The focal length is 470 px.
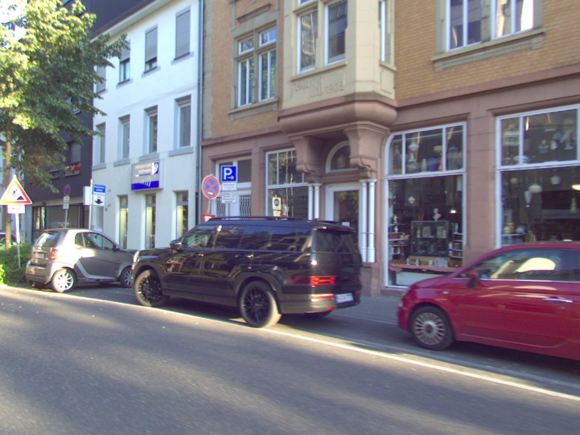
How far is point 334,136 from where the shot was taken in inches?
479

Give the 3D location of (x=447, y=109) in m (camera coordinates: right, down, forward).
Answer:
(3.41, -2.31, 10.79)

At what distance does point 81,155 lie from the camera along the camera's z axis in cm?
2227

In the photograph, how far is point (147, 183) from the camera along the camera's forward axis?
59.9 feet

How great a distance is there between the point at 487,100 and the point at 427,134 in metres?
1.63

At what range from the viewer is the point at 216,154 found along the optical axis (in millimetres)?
15861

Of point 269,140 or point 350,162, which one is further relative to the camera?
point 269,140

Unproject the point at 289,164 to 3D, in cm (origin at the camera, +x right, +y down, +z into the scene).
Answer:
(-6, -167, 1554)

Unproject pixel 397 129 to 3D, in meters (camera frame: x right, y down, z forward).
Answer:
(2.53, -2.05, 11.66)

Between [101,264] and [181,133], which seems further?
[181,133]

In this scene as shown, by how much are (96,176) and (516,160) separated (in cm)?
1776

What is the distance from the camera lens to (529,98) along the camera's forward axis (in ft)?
31.9

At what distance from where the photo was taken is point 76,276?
11.2 metres

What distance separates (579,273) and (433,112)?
20.0ft

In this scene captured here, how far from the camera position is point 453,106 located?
421 inches

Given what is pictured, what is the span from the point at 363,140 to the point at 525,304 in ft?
20.2

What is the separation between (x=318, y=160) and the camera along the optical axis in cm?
1260

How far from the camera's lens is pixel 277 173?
15.2 metres

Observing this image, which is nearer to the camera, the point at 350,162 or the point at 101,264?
the point at 101,264

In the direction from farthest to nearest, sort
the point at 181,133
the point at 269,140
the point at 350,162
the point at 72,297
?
the point at 181,133, the point at 269,140, the point at 350,162, the point at 72,297

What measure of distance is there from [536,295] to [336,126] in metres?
6.60

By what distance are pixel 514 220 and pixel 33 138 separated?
48.4 feet

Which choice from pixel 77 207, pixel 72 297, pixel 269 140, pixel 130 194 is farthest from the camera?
pixel 77 207
